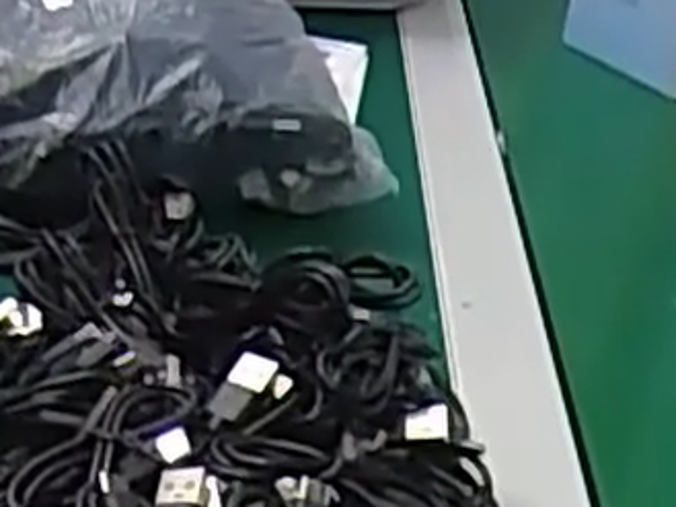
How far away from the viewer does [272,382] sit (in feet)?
1.48

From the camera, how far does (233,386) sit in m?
0.44

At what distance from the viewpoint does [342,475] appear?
16.44 inches

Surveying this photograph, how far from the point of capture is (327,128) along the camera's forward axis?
64.2cm

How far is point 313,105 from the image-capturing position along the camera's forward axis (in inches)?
25.29

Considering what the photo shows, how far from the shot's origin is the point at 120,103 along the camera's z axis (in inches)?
23.80

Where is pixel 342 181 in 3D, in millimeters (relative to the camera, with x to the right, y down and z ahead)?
(1, -32, 665)

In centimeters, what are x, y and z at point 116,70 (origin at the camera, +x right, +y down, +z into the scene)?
(-9.3, -7.7, 61.7)

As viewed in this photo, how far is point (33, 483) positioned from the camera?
39.8 centimetres

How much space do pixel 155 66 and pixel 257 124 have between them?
0.162 feet

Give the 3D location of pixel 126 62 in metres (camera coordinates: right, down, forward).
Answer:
(-0.089, -0.080, 0.617)

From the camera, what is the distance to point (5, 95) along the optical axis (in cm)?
59.9

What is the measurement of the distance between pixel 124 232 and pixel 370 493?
0.17 m

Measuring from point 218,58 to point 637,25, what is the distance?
34.1cm

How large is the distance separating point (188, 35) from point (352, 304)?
0.20m

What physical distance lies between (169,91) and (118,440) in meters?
0.24

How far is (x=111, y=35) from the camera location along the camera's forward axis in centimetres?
62.0
